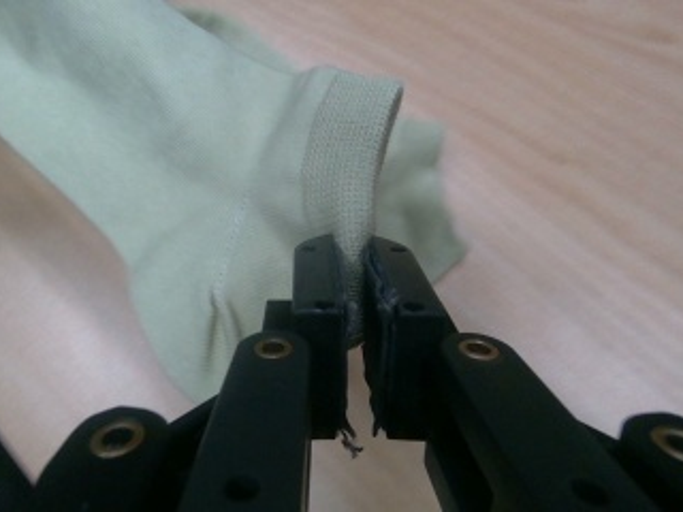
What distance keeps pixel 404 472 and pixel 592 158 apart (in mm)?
163

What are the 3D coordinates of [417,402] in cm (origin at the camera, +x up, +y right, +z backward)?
(-2.4, 1.2, -7.7)

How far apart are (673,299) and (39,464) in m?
0.27

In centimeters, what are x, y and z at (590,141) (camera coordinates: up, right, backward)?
(5.4, 11.6, -22.7)

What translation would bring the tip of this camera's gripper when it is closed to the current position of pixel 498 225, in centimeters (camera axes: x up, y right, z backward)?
(2.0, 7.0, -9.9)

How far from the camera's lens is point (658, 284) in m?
0.20

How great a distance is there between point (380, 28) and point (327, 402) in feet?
0.75

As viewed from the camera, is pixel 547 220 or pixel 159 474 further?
pixel 547 220

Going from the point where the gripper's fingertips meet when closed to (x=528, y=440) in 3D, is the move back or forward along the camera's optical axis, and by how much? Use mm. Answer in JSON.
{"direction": "back", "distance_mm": 58}

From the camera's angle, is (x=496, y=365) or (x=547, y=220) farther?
(x=547, y=220)

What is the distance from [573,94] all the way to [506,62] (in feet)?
0.12

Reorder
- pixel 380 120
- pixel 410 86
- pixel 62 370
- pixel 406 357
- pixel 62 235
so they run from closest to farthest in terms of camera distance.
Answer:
1. pixel 406 357
2. pixel 380 120
3. pixel 62 370
4. pixel 62 235
5. pixel 410 86

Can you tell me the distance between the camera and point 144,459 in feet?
0.17

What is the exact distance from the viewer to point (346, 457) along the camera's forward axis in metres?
0.18

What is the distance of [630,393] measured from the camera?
18.8 centimetres

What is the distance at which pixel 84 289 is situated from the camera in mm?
195

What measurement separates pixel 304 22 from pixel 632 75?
0.17m

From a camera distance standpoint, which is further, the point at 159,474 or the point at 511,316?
the point at 511,316

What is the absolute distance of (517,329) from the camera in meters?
0.20

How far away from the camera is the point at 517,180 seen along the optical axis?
219mm

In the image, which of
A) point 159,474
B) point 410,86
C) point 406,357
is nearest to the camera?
point 159,474

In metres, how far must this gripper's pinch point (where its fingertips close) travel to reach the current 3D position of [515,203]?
0.13

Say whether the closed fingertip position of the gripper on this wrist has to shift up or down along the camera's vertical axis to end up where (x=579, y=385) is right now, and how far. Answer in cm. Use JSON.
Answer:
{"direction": "down", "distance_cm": 4.4}

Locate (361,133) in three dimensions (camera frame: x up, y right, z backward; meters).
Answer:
(0.026, 0.004, -0.100)

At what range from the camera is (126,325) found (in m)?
0.19

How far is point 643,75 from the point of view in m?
0.24

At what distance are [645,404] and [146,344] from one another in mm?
198
